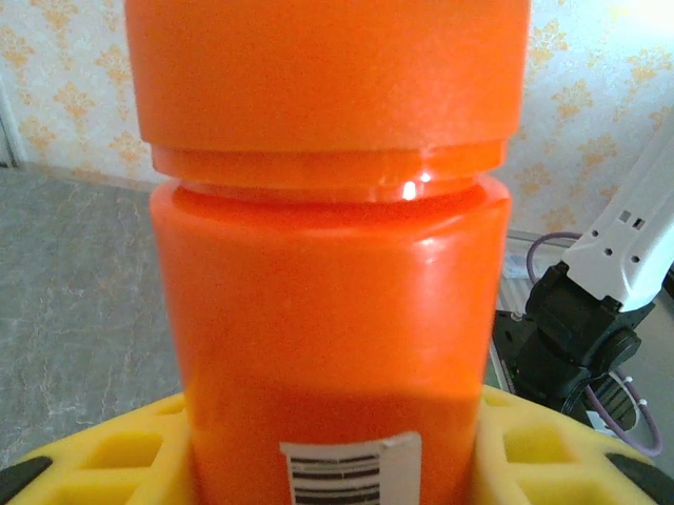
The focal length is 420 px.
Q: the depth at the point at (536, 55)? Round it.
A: 54 centimetres
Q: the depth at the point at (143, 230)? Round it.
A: 54 centimetres
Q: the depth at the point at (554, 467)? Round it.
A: 6 centimetres
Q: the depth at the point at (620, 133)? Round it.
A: 60 centimetres
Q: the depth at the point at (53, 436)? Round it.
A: 32 centimetres
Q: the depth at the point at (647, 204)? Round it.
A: 29 centimetres
